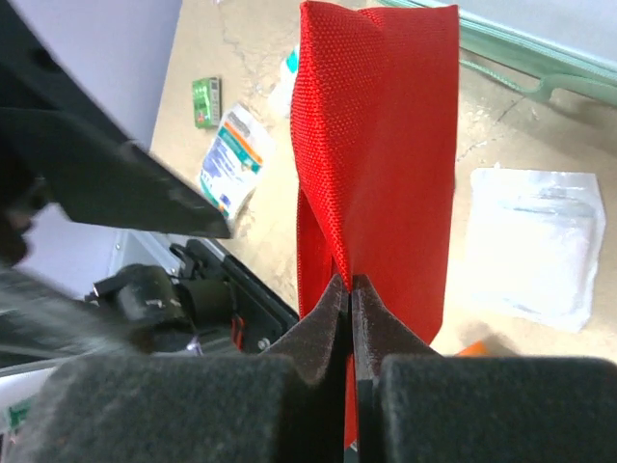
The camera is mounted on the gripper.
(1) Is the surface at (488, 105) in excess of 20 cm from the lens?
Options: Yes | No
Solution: Yes
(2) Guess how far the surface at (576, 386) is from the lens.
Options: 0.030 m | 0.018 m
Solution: 0.030 m
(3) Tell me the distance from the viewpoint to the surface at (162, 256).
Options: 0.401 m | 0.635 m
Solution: 0.635 m
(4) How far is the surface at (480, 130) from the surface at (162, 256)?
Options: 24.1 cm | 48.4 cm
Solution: 48.4 cm
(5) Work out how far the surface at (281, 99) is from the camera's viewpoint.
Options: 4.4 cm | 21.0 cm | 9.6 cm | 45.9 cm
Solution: 45.9 cm
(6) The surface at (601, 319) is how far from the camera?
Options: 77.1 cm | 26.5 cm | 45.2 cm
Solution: 26.5 cm
